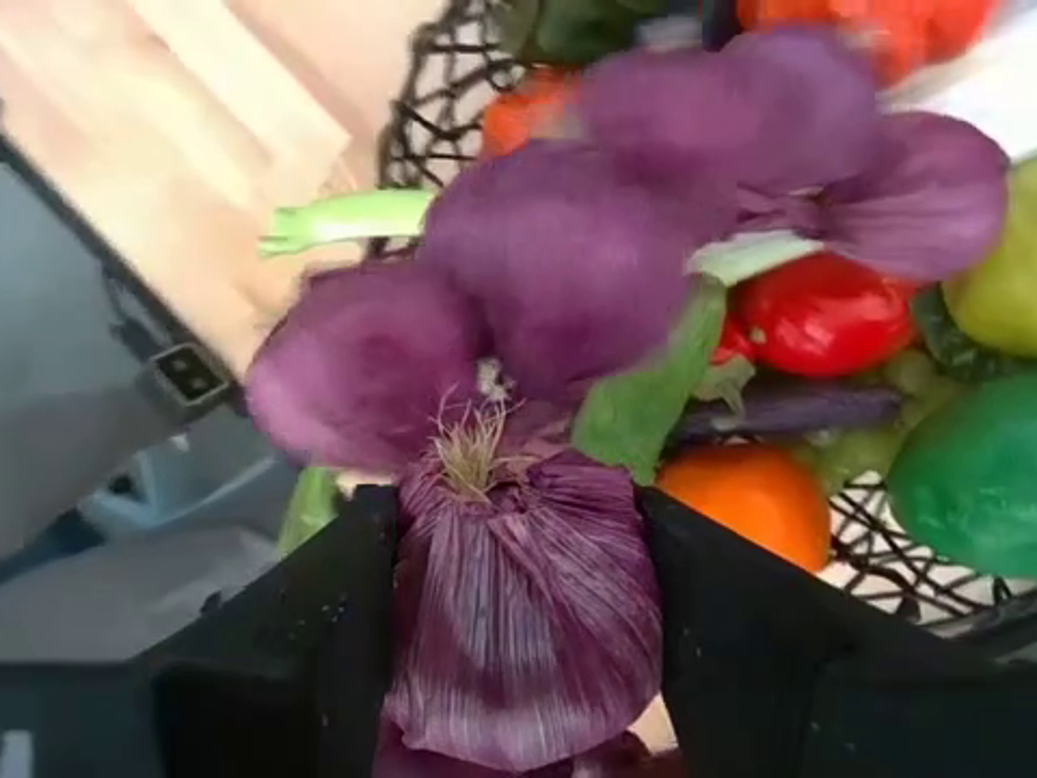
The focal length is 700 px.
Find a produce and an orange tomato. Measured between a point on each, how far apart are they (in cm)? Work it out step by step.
Produce: pixel (1018, 483), depth ≈ 20.8 cm
Orange tomato: pixel (746, 485), depth ≈ 27.9 cm
Difference across the image ≈ 5.4 cm
Depth difference = 27.9 - 20.8 = 7.1 cm
Straight-line distance = sqrt(difference across the image^2 + depth difference^2) = sqrt(5.4^2 + 7.1^2) = 8.9 cm
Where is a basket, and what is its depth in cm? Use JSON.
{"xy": [962, 612], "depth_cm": 35.0}
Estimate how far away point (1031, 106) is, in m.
0.214
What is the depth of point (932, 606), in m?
0.351
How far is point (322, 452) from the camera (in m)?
0.117
